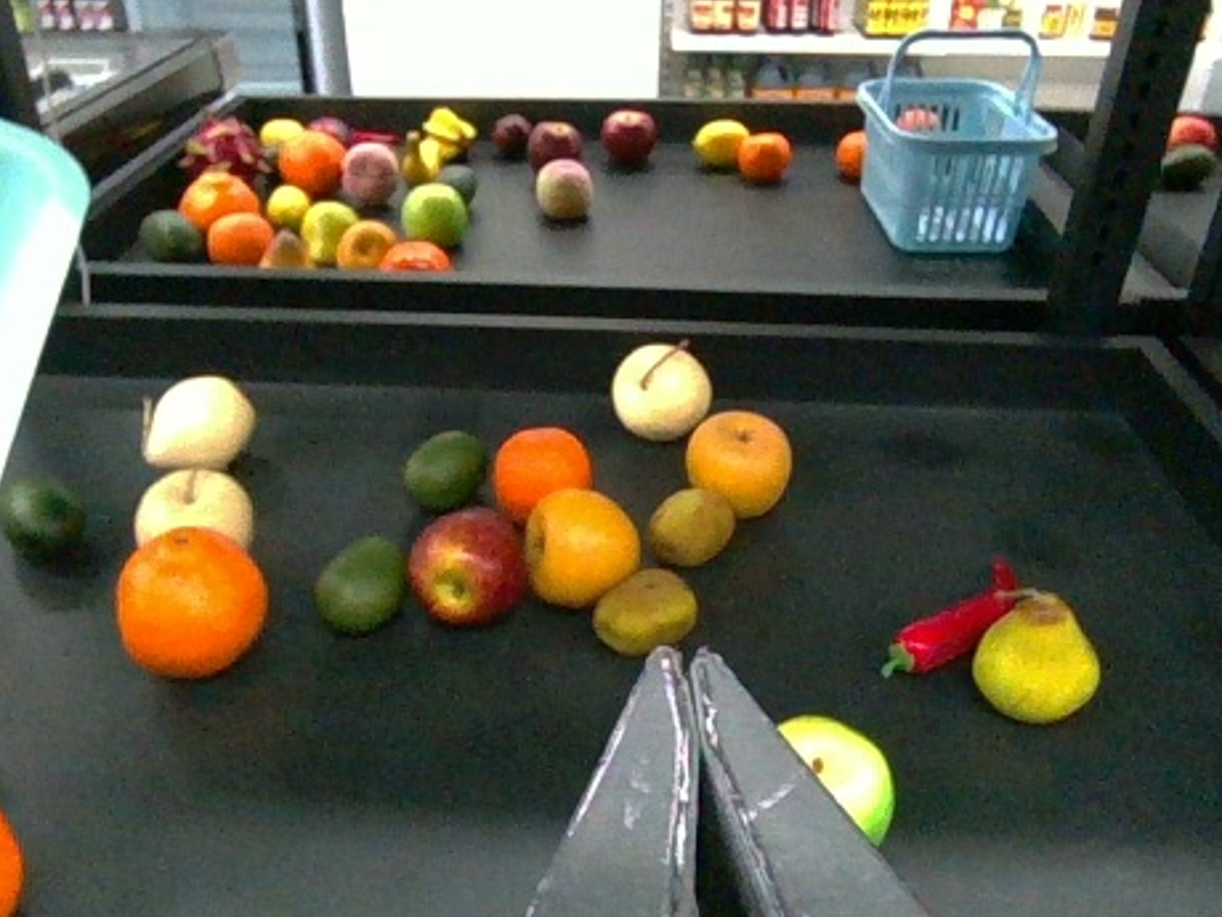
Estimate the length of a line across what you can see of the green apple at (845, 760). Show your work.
Real size: about 6.6 cm
Opposite edges: (808, 715), (891, 816)
Apparent size = sqrt((891 - 808)^2 + (816 - 715)^2) = 131 px
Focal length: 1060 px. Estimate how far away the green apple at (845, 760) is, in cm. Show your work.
Distance = focal length * real size / apparent size = 1060 * 6.6 / 131 = 53.4 cm
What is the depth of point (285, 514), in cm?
86.2
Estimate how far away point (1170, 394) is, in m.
0.93
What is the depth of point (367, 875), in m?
0.58
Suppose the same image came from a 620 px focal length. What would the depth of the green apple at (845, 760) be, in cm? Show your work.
Distance = focal length * real size / apparent size = 620 * 6.6 / 131 = 31.2 cm
